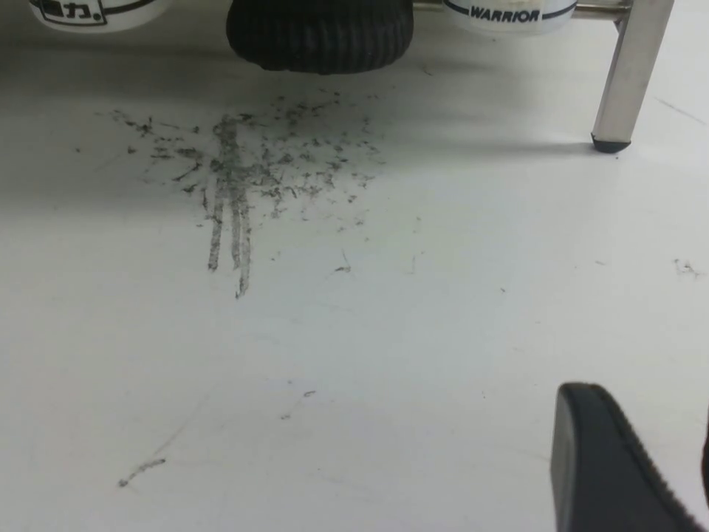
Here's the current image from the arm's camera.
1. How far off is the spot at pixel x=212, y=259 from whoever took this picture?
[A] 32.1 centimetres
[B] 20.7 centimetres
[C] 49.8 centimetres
A
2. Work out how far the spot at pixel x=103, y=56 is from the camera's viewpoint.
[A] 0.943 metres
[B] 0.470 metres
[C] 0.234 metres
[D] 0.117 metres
B
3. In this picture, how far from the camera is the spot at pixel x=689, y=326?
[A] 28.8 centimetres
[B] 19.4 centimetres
A
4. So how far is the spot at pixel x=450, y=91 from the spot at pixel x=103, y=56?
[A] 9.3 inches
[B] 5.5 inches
A
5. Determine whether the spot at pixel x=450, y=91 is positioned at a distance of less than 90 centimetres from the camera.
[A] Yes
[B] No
A
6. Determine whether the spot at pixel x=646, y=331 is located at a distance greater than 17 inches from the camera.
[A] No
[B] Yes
A
